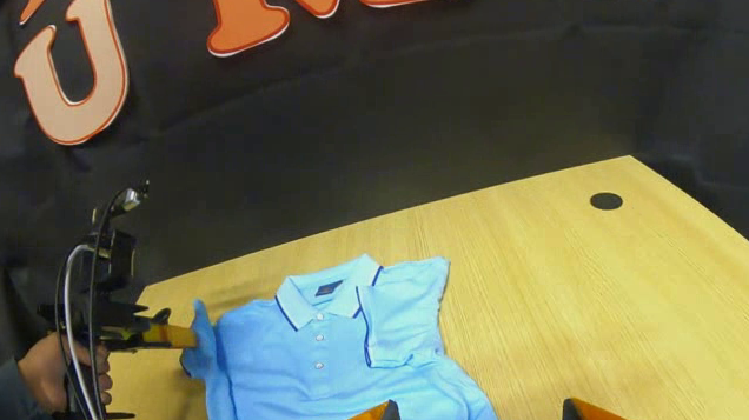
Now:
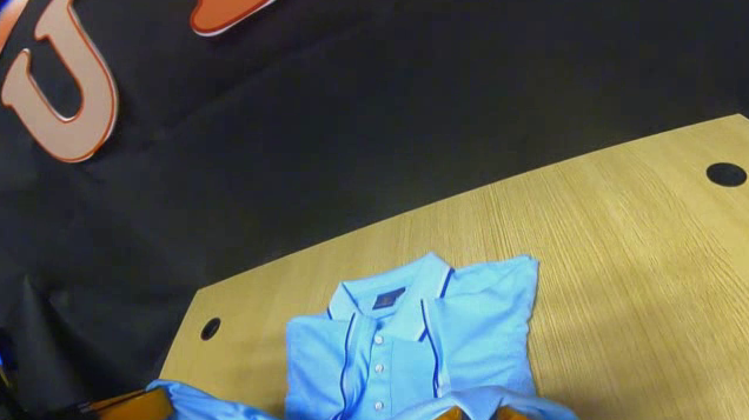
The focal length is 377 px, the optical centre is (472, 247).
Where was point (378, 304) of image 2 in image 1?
[320, 292]
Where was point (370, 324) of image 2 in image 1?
[313, 306]
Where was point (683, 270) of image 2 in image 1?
[562, 267]
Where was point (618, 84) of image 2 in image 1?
[526, 129]
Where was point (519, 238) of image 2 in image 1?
[436, 246]
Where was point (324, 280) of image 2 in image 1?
[269, 278]
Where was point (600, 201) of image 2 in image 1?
[502, 220]
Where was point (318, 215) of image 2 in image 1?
[270, 222]
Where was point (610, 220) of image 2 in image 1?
[509, 234]
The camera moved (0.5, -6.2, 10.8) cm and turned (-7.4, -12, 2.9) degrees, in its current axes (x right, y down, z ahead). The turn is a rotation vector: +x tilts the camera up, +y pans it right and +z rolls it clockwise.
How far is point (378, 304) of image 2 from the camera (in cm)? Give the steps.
Same point in image 1: (320, 292)
Lens distortion: too large to triangulate
Estimated depth ~ 42.8 cm
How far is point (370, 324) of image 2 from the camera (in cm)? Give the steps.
Same point in image 1: (313, 306)
Lens distortion: too large to triangulate
Estimated depth ~ 39.4 cm
